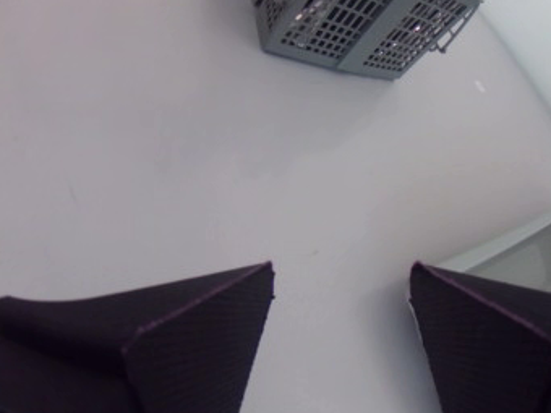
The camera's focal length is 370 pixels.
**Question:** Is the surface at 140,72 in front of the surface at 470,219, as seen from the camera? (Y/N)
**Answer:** Y

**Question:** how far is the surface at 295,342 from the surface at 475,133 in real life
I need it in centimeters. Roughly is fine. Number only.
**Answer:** 31

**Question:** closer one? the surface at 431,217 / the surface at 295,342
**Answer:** surface at 295,342

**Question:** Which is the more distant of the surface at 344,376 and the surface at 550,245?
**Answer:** surface at 550,245

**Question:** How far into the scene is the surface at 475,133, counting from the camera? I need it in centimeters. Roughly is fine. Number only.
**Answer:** 36

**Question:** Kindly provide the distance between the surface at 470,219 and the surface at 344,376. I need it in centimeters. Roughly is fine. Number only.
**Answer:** 18

